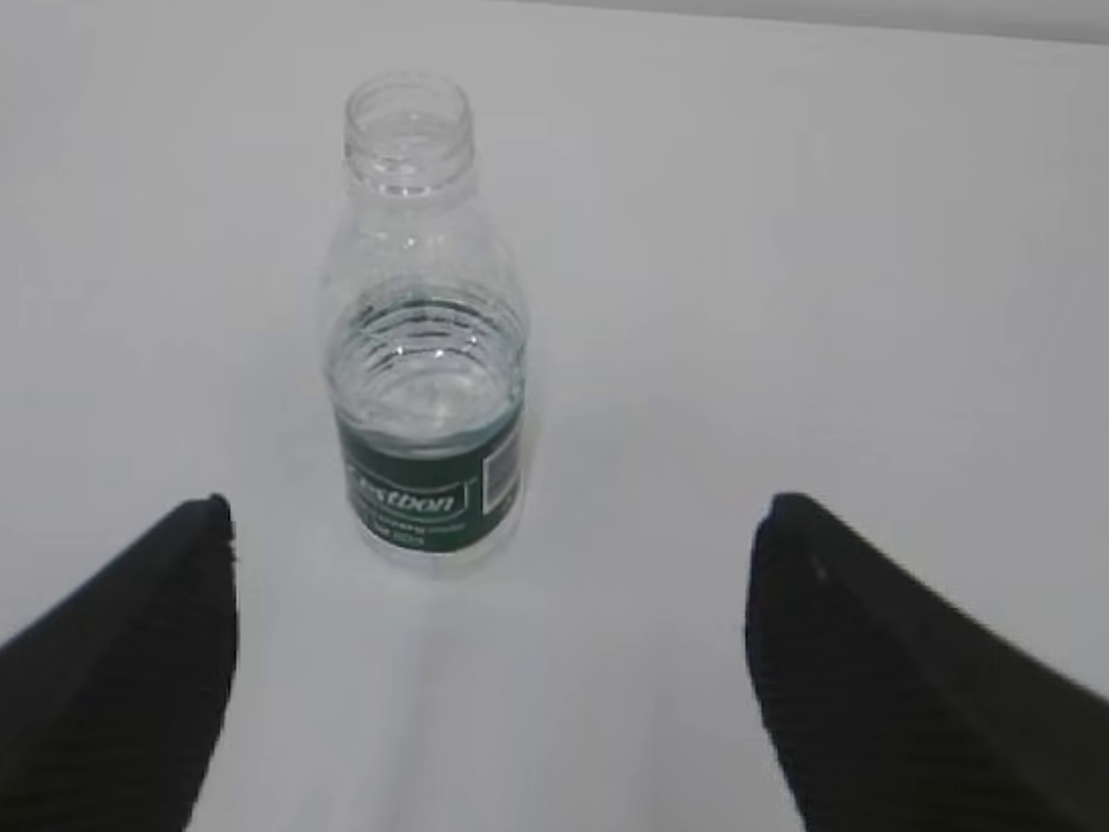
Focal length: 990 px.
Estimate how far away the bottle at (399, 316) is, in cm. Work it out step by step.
True size ≈ 5.7 cm
Opposite edges: (322, 316), (526, 316)
Apparent size = 526 - 322 = 204 px
Depth = focal length · true size / apparent size = 990 · 5.7 / 204 = 27.7 cm
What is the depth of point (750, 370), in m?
0.396
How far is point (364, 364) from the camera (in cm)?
26.6
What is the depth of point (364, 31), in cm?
55.1
